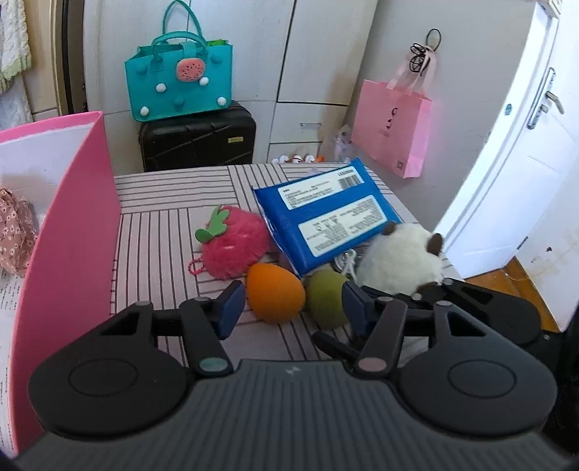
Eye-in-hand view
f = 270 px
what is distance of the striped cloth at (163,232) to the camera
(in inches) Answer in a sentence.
Along the camera's viewing axis, the striped cloth at (163,232) is 9.4 in out.
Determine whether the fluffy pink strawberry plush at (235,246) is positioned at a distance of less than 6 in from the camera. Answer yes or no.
no
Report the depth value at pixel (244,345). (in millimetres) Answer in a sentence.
Pixel (244,345) lies at roughly 180 mm from the camera.
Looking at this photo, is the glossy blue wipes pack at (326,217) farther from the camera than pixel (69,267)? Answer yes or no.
yes
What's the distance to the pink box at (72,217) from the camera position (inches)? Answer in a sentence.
Along the camera's viewing axis, the pink box at (72,217) is 4.7 in out.
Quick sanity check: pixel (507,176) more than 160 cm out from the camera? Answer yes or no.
no
